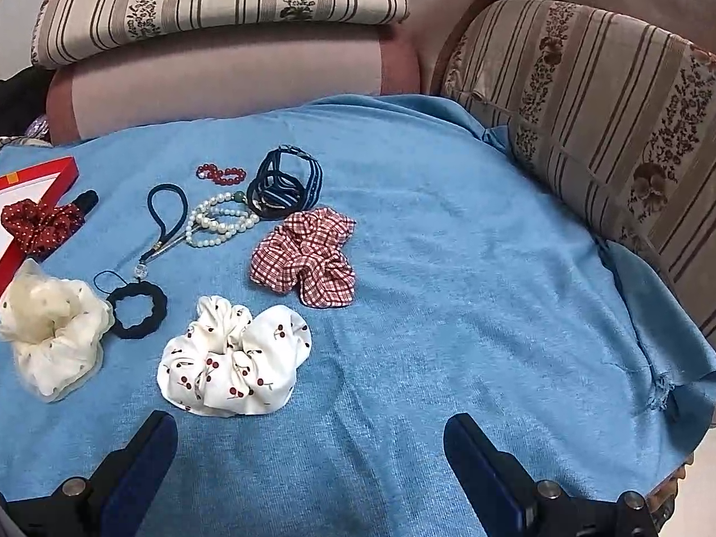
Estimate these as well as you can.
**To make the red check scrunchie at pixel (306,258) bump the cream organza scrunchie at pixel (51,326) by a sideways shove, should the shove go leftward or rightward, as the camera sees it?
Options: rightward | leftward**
leftward

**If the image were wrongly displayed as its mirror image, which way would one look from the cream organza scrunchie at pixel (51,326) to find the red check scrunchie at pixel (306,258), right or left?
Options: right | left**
left

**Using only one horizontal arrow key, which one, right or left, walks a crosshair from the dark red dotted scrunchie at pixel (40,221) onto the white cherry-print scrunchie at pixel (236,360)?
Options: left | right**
right

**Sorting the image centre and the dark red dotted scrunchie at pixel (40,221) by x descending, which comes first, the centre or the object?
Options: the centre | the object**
the centre

